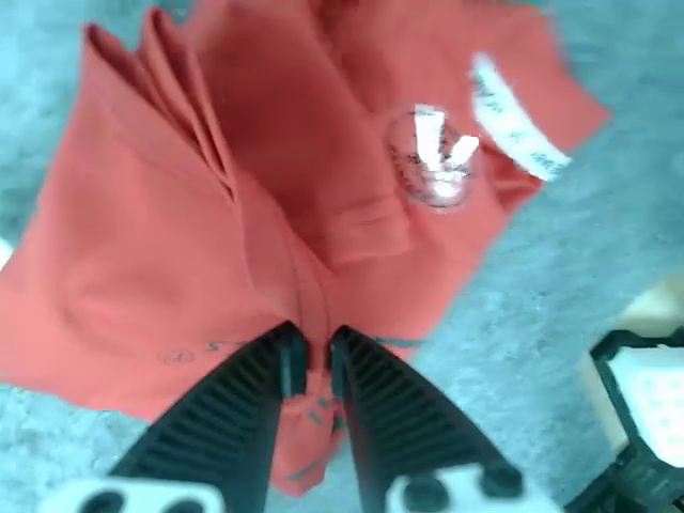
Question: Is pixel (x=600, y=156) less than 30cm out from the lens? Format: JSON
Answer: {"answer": true}

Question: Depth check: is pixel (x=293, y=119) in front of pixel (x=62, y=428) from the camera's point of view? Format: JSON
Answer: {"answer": true}

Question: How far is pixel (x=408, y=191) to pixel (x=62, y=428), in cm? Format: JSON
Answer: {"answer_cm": 18.9}

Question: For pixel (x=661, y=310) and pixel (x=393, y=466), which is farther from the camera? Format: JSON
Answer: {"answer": "pixel (x=661, y=310)"}

